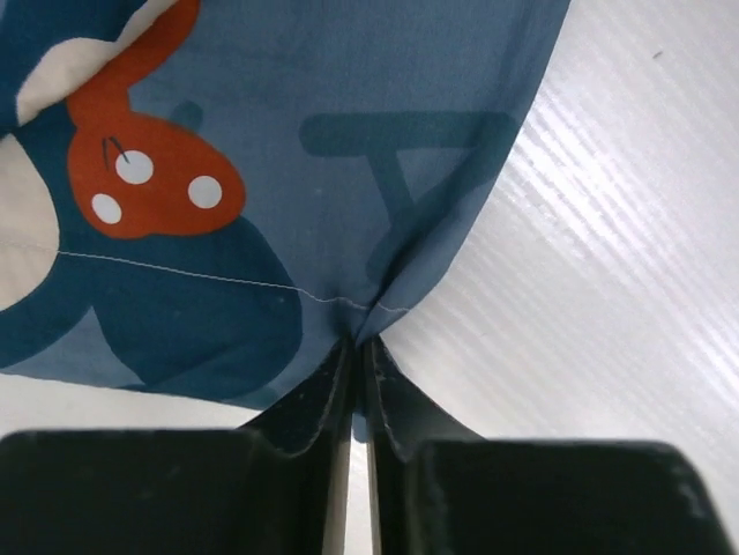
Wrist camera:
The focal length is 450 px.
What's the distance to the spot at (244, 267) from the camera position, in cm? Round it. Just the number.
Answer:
14
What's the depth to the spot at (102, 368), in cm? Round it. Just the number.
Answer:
16
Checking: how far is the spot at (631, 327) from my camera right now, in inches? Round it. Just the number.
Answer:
6
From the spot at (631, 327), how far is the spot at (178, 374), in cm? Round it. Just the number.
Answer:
15
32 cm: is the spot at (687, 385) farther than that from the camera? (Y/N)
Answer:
N.
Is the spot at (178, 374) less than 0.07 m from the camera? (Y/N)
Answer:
N.
